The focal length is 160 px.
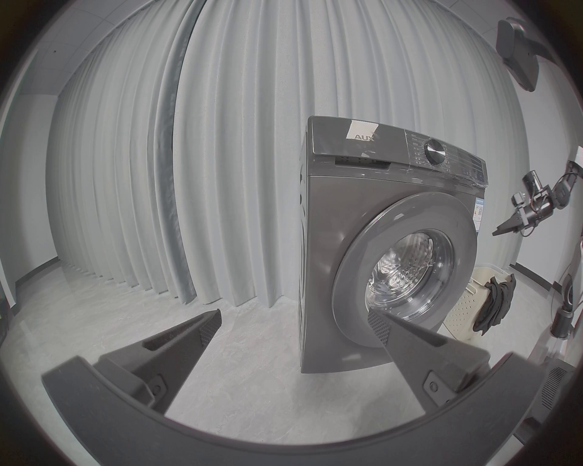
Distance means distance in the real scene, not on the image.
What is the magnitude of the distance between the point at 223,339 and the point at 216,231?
0.553 m

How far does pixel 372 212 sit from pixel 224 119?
30.09 inches

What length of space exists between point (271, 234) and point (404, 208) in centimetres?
62.4

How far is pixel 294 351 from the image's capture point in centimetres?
61.3

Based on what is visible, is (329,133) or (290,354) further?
(290,354)

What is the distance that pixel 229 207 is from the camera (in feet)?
2.450

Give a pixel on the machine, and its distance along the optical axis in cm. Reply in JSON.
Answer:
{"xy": [341, 242], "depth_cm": 33.5}

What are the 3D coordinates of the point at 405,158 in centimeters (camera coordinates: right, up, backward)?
(24.1, 15.7, -26.9)

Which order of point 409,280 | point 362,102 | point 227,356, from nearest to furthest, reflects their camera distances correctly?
point 409,280 < point 227,356 < point 362,102

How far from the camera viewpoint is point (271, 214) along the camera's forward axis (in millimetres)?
782

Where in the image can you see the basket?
(464, 297)

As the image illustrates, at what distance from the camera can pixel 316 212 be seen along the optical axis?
31.8 cm

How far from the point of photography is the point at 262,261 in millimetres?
812

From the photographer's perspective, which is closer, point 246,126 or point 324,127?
point 324,127

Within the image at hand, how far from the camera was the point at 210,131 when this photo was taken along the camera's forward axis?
2.068 ft

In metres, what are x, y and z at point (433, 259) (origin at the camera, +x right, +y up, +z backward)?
(0.462, -0.087, -0.399)

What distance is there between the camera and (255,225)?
2.528 ft

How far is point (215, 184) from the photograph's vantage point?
2.230 feet

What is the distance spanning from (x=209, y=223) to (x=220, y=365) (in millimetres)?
690
